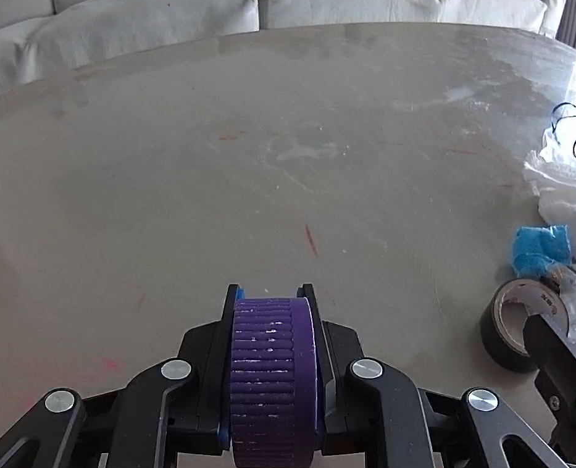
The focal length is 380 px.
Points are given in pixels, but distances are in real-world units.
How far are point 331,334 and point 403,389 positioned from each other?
0.027m

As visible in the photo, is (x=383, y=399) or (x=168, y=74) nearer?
(x=383, y=399)

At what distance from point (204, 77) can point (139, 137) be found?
133 mm

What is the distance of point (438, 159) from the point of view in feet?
0.925

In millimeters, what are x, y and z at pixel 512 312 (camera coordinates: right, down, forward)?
(125, 45, 182)

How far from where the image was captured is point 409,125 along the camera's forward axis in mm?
320

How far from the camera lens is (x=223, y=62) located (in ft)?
1.424

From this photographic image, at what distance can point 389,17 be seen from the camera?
3.731ft

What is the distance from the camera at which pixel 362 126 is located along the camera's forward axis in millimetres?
316

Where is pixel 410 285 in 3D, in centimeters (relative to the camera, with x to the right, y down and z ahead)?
(6.7, 2.9, 20.0)

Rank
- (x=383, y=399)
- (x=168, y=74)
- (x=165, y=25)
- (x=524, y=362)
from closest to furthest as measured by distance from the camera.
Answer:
(x=383, y=399) → (x=524, y=362) → (x=168, y=74) → (x=165, y=25)

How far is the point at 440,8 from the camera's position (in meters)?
1.162

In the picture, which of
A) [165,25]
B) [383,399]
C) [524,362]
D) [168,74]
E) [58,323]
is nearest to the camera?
[383,399]

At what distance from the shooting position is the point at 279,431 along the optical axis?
0.070 meters

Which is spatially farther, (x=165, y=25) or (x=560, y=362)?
(x=165, y=25)

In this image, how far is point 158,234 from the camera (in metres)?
0.230

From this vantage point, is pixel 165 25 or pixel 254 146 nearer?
pixel 254 146

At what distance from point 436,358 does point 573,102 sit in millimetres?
449

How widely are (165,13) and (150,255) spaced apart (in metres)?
0.988

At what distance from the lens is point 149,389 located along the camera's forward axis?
2.76 inches

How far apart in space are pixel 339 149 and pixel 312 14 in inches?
38.85

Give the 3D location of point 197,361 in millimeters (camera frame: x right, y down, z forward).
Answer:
(-21, 30, 84)

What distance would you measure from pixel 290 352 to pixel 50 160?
1.053ft
